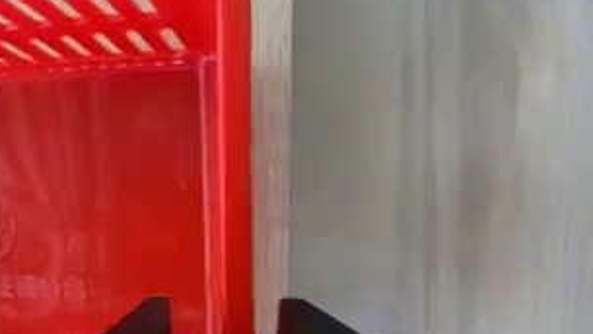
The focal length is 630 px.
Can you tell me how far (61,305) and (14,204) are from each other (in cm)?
2.9

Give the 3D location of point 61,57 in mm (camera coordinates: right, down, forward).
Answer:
(-54, -25, 139)

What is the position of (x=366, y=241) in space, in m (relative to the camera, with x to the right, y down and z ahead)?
(0.020, 0.022, 0.193)

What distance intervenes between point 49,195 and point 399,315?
0.354 ft

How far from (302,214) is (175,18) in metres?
0.091

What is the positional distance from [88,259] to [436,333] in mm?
105

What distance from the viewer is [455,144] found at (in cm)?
19.0

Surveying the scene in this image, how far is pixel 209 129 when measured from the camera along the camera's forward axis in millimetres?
150

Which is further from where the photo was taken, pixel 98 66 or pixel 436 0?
pixel 436 0

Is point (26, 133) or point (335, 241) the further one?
point (335, 241)

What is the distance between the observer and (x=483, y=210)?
191 millimetres

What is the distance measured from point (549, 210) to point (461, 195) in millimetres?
23

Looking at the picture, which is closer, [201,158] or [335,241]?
[201,158]

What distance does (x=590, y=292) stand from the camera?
191 millimetres

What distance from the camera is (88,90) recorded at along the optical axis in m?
0.150

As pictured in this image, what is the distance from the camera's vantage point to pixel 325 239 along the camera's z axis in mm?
193

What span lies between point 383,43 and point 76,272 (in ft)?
0.350

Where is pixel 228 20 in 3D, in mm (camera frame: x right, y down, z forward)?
(-9, -20, 86)

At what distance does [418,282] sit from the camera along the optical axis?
19.3cm

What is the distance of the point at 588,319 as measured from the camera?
0.191 metres

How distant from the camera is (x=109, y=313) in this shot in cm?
15.6
